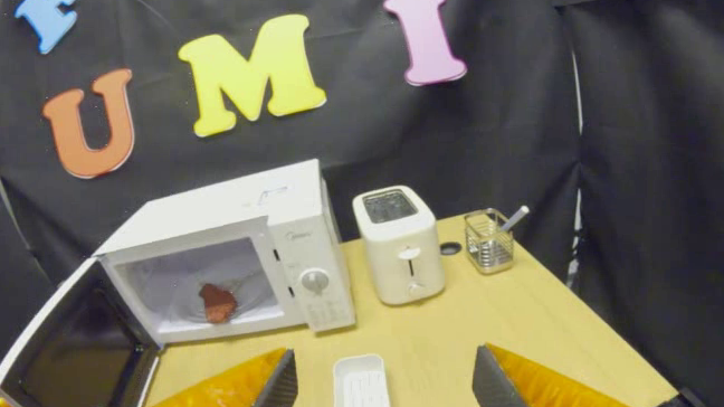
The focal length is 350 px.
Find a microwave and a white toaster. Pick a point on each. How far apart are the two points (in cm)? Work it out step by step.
Microwave: at (239, 236), depth ≈ 49.6 cm
White toaster: at (393, 216), depth ≈ 61.6 cm
Offset across the image ≈ 23.5 cm
Depth offset = 61.6 - 49.6 = 12.0 cm
Total distance = sqrt(offset across the image^2 + depth offset^2) = sqrt(23.5^2 + 12.0^2) = 26.4 cm
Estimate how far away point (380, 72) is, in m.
0.856
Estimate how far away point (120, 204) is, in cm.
84.7
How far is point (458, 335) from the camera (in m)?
0.514
